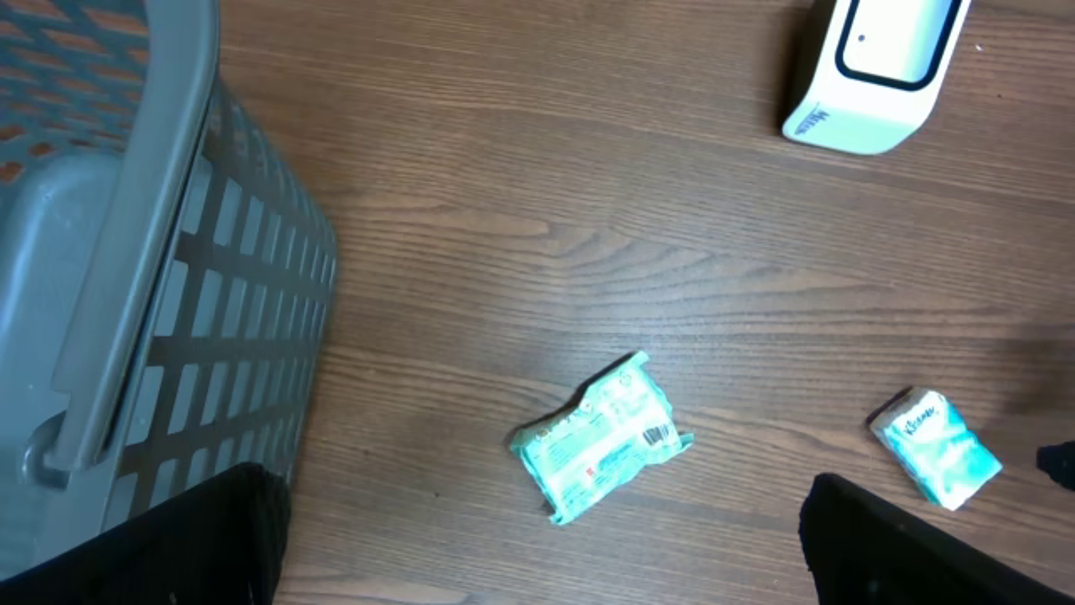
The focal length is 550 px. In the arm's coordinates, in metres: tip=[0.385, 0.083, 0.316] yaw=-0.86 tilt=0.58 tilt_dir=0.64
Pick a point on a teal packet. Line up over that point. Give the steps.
Teal packet: at (583, 451)
Going straight down, the gripper lands at: (518, 398)
Error right in the picture ≈ 0.046 m
Error up in the picture ≈ -0.034 m
Picture right, in the arm's axes = (cos(yaw), sin(yaw)) = (cos(-0.86), sin(-0.86)) = (0.652, -0.758)
Picture up, in the arm's axes = (-sin(yaw), cos(yaw)) = (0.758, 0.652)
Move = error right × picture right + error up × picture up = 0.046 × (0.652, -0.758) + (-0.034) × (0.758, 0.652) = (0.004, -0.057) m
Goal = tip + move = (0.385, 0.083) + (0.004, -0.057) = (0.389, 0.026) m
Length of the move = √(0.004² + (-0.057)²) = 0.057 m
Lined up already (within 0.02 m)? 0.057 ≥ 0.02, so no
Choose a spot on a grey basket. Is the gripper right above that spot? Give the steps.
Grey basket: at (170, 237)
Going straight down, the gripper lands at: (518, 398)
Error right in the picture ≈ -0.100 m
Error up in the picture ≈ 0.057 m
Picture right, in the arm's axes = (cos(yaw), sin(yaw)) = (cos(-0.86), sin(-0.86)) = (0.652, -0.758)
Picture up, in the arm's axes = (-sin(yaw), cos(yaw)) = (0.758, 0.652)
Move = error right × picture right + error up × picture up = -0.100 × (0.652, -0.758) + 0.057 × (0.758, 0.652) = (-0.022, 0.113) m
Goal = tip + move = (0.385, 0.083) + (-0.022, 0.113) = (0.363, 0.196) m
Length of the move = √((-0.022)² + 0.113²) = 0.115 m
Lined up (within 0.02 m)? 0.115 ≥ 0.02, so no
